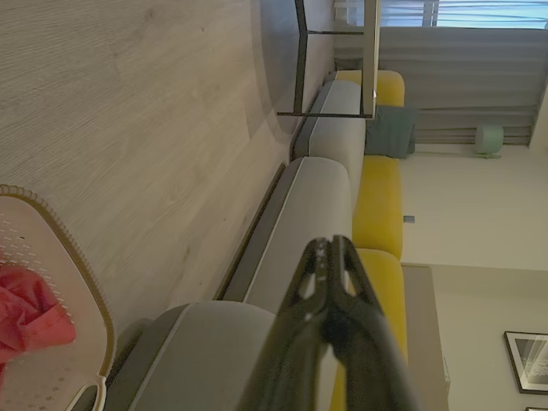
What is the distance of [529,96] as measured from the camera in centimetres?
358.3

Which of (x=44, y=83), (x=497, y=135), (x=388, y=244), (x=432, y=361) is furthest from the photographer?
(x=497, y=135)

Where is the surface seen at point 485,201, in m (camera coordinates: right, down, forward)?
(1.859, -0.039, 3.079)

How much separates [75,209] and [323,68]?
8.608 feet

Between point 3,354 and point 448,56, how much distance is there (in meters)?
4.148

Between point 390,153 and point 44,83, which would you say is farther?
point 390,153

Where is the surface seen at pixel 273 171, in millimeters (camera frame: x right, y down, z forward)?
(-1, -164, 1782)

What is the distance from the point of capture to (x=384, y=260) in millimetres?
2136

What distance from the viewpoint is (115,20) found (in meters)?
0.729

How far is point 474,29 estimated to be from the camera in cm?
345.1

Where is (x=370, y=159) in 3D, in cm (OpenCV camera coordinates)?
(82.2, -40.0, 313.5)

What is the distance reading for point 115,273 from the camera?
0.772m

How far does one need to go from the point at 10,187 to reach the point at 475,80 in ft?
13.888

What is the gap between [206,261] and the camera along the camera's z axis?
1.146m

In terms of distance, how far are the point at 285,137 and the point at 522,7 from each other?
123.04 inches

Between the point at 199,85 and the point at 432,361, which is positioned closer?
the point at 199,85

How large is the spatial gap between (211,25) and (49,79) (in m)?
0.615

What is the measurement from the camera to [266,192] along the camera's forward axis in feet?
5.565

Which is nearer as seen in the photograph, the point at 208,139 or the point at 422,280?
the point at 208,139

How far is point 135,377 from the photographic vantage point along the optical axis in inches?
26.96

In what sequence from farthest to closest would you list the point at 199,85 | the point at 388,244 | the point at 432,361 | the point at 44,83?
the point at 388,244, the point at 432,361, the point at 199,85, the point at 44,83

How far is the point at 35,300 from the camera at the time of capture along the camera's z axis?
49.9 centimetres

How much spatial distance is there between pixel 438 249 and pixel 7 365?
260.2 cm
